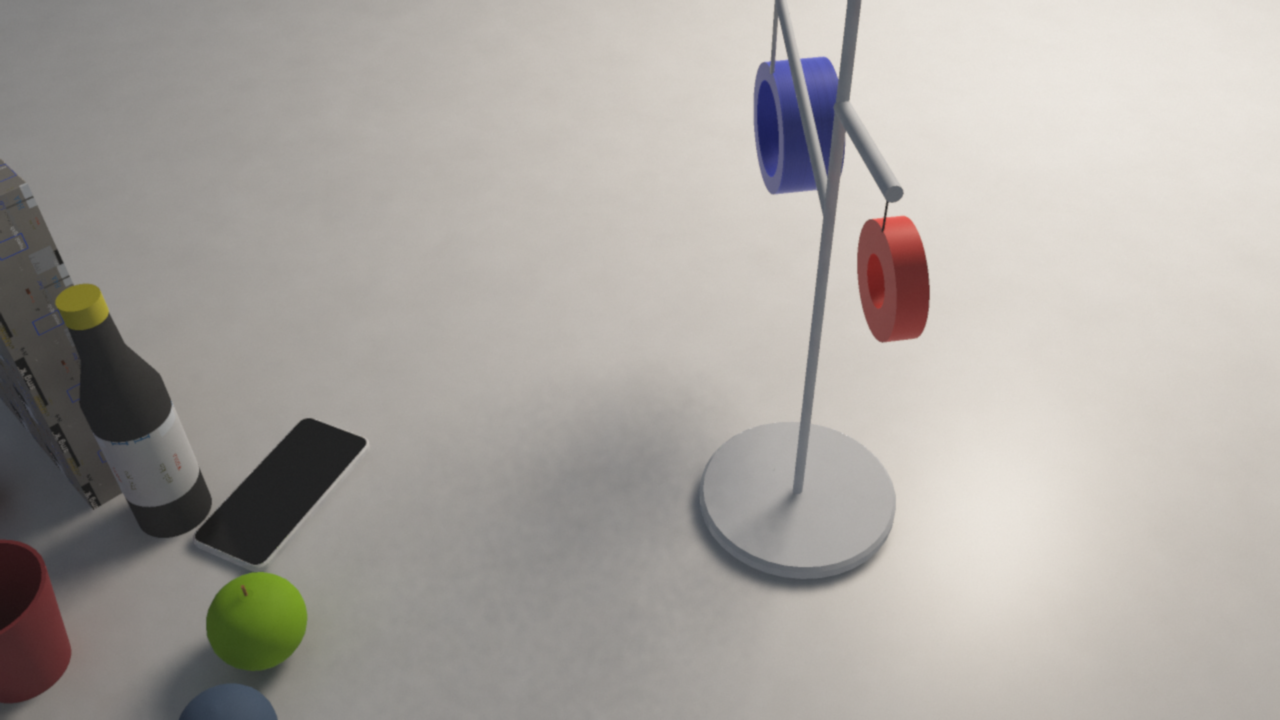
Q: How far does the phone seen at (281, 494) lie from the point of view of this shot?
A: 97.2 centimetres.
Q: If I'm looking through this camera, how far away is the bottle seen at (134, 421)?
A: 86.4 centimetres.
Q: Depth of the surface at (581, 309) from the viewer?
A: 114.7 centimetres.
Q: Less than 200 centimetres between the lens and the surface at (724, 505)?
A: Yes.
